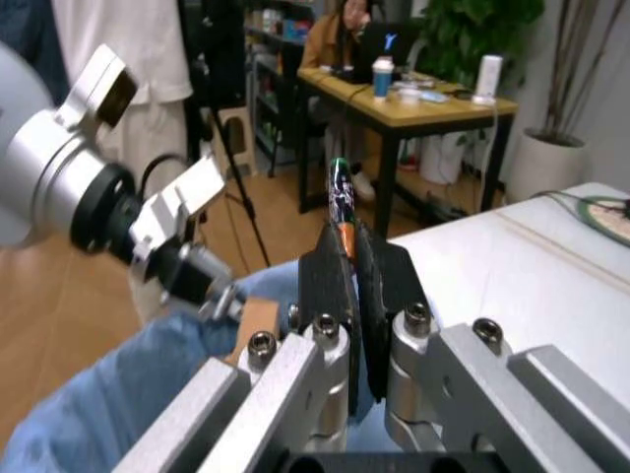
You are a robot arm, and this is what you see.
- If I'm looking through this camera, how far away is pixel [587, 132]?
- Around 216 cm.
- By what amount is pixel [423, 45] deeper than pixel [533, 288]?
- My estimate is 219 cm.
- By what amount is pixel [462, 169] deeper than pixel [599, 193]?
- That's about 222 cm.
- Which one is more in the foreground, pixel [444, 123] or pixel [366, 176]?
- Pixel [444, 123], by the look of it.
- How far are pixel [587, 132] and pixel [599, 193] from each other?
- They're about 191 cm apart.
